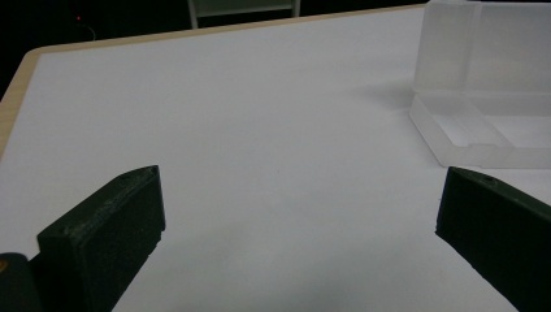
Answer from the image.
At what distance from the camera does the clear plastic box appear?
253 mm
